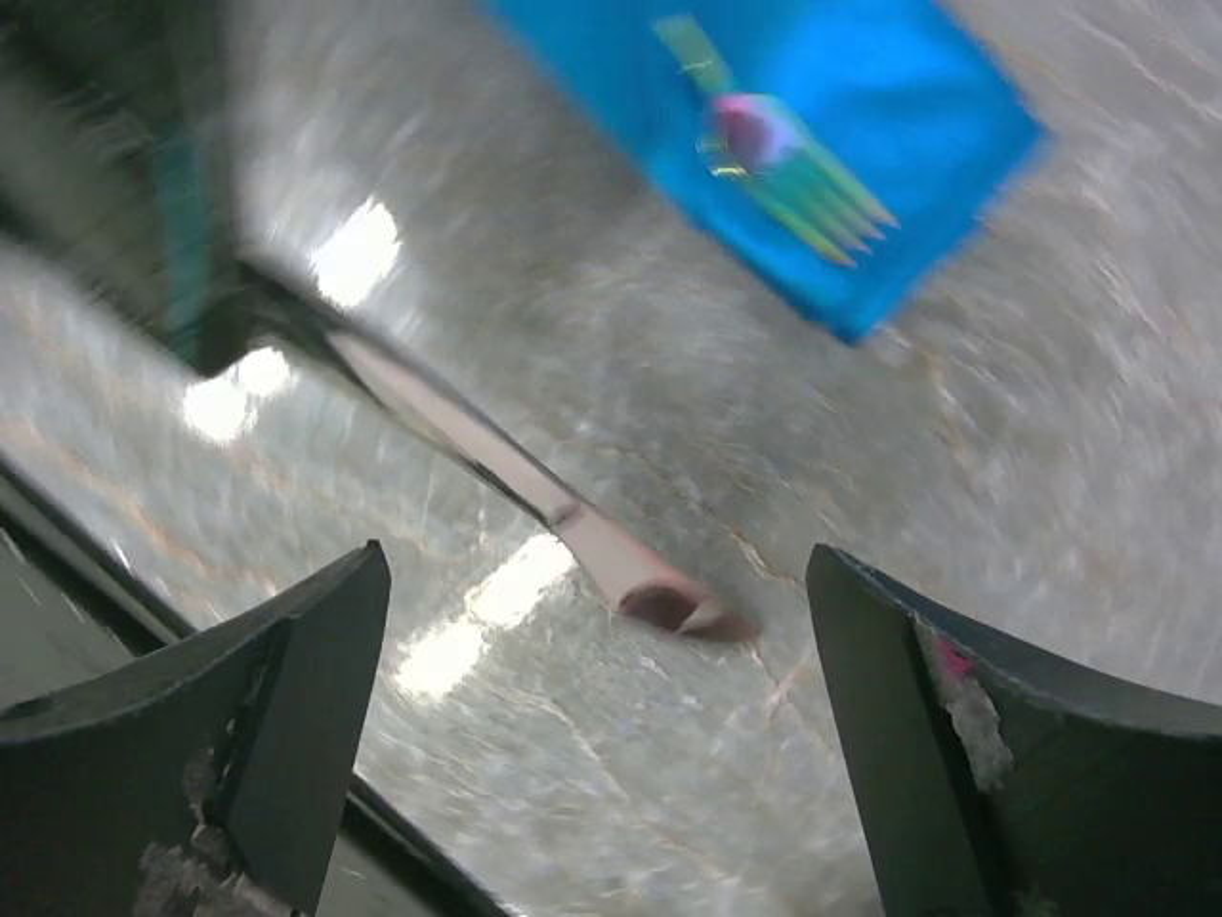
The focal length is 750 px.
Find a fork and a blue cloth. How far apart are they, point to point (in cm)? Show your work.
Fork: at (757, 144), depth ≈ 22.5 cm
Blue cloth: at (892, 86), depth ≈ 21.7 cm
Difference across the image ≈ 4.1 cm
Depth difference = 22.5 − 21.7 = 0.8 cm
Straight-line distance = √(difference across the image² + depth difference²) = √(4.1² + 0.8²) = 4.2 cm
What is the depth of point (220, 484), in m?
0.26
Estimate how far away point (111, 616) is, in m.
0.27
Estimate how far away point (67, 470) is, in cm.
25.6
